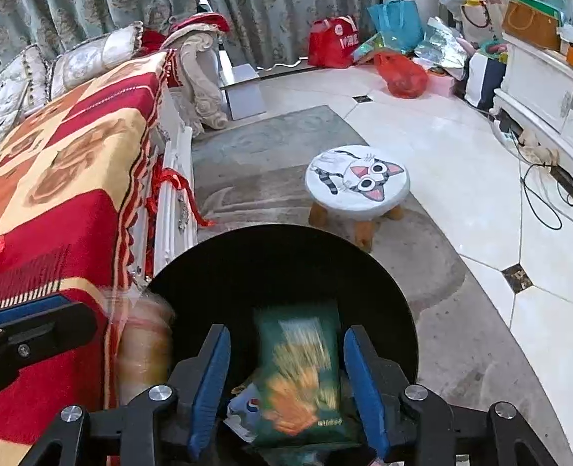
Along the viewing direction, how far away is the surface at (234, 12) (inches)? 61.9in
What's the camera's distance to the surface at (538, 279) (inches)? 25.8in
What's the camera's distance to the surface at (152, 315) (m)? 0.212m
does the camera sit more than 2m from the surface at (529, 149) no
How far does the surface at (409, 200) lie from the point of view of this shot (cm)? 91.1cm
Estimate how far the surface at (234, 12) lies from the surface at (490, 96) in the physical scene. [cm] 155.2cm
